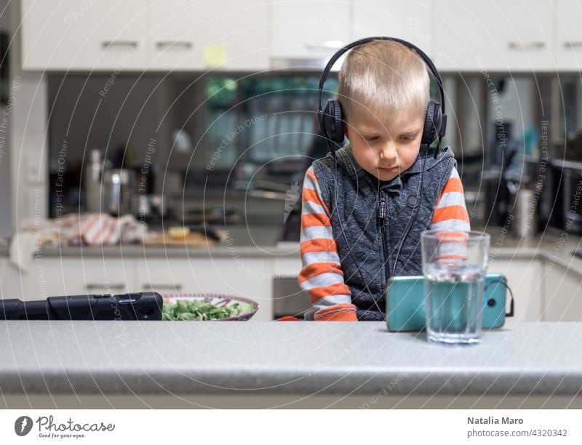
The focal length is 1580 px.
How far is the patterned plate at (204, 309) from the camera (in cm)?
244.5
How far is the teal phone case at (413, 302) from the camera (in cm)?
212.4
